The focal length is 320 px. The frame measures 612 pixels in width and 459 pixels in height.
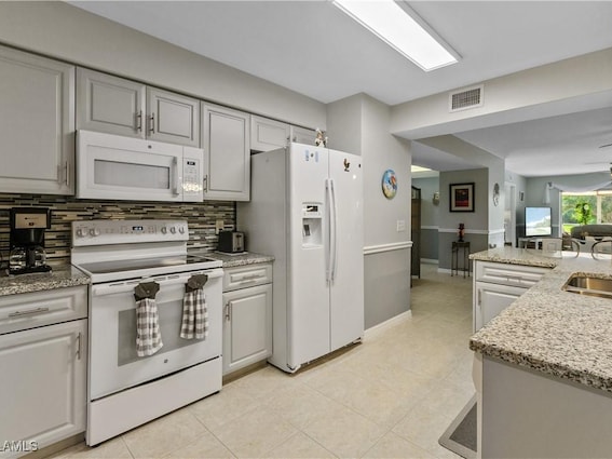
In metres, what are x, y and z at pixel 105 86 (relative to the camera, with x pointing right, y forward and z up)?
(-1.29, 2.08, 0.92)

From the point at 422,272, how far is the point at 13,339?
21.9ft

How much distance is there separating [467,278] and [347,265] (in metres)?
4.43

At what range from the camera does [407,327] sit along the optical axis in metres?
3.56

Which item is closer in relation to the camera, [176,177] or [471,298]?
[176,177]

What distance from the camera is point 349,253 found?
293cm

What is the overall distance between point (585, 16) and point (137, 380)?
11.4 feet

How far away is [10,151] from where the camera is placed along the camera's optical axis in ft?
5.84

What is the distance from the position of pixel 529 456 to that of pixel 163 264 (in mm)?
2033

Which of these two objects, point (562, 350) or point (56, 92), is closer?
point (562, 350)

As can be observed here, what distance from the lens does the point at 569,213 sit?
963 centimetres

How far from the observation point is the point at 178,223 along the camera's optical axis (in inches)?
102

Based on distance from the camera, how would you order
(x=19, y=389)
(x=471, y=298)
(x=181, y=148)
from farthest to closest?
(x=471, y=298) > (x=181, y=148) > (x=19, y=389)

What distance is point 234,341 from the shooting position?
241 cm

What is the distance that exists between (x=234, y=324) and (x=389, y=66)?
239cm

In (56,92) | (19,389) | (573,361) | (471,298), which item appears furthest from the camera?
(471,298)

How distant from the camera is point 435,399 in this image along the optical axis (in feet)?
7.16

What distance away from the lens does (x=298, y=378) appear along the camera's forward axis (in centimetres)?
248

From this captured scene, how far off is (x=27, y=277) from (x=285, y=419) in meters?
1.67

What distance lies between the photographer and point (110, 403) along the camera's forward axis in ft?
5.88

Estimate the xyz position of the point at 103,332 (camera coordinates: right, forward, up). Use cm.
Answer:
(-111, 177, -56)

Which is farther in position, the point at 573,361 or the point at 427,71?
the point at 427,71

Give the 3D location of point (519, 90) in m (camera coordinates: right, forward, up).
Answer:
(1.79, 2.68, 1.16)
